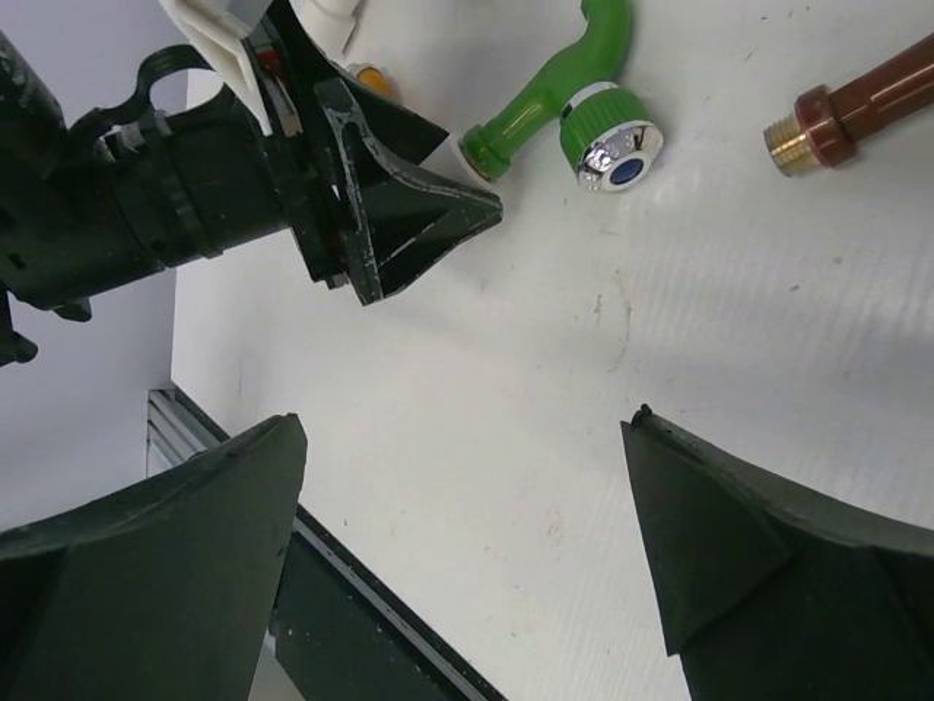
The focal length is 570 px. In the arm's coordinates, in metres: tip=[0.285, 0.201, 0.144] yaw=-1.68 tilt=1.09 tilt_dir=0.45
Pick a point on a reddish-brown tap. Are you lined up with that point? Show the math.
Reddish-brown tap: at (819, 138)
Spot straight below the gripper: (688, 391)
Error right in the picture ≈ 0.055 m
Error up in the picture ≈ 0.087 m
Picture right, in the arm's axes = (cos(yaw), sin(yaw)) = (cos(-1.68), sin(-1.68)) = (-0.109, -0.994)
Picture up, in the arm's axes = (-sin(yaw), cos(yaw)) = (0.994, -0.109)
Move = error right * picture right + error up * picture up = 0.055 * (-0.109, -0.994) + 0.087 * (0.994, -0.109) = (0.080, -0.064) m
Target = tip + move = (0.285, 0.201) + (0.080, -0.064) = (0.365, 0.137) m
Length of the move = sqrt(0.080^2 + (-0.064)^2) = 0.102 m
Lined up (within 0.02 m)? 0.102 >= 0.02, so no
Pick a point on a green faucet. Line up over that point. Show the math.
Green faucet: at (610, 142)
Spot straight below the gripper: (688, 391)
Error right in the picture ≈ -0.016 m
Error up in the picture ≈ 0.101 m
Picture right, in the arm's axes = (cos(yaw), sin(yaw)) = (cos(-1.68), sin(-1.68)) = (-0.109, -0.994)
Picture up, in the arm's axes = (-sin(yaw), cos(yaw)) = (0.994, -0.109)
Move = error right * picture right + error up * picture up = -0.016 * (-0.109, -0.994) + 0.101 * (0.994, -0.109) = (0.102, 0.005) m
Target = tip + move = (0.285, 0.201) + (0.102, 0.005) = (0.387, 0.206) m
Length of the move = sqrt(0.102^2 + 0.005^2) = 0.102 m
Lined up to begin with (within 0.02 m)? 0.102 >= 0.02, so no
